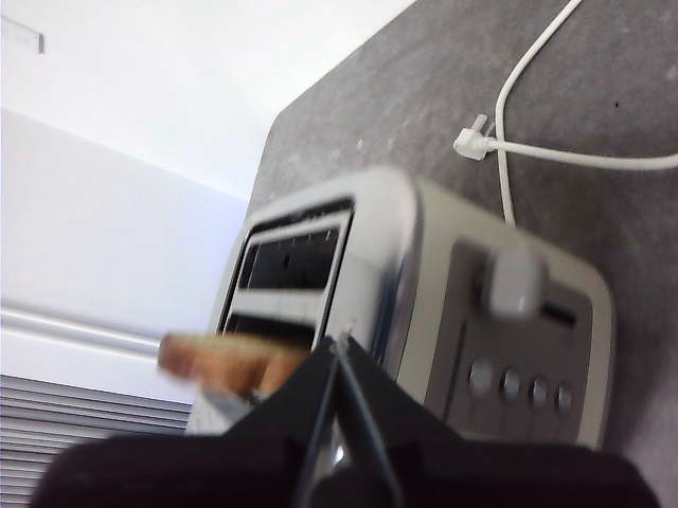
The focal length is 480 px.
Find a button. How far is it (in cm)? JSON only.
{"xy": [481, 375], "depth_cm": 22.4}
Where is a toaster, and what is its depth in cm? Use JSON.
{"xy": [377, 256], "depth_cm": 22.2}
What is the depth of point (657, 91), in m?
0.329
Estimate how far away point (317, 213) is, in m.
0.291
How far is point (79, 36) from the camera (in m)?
0.936
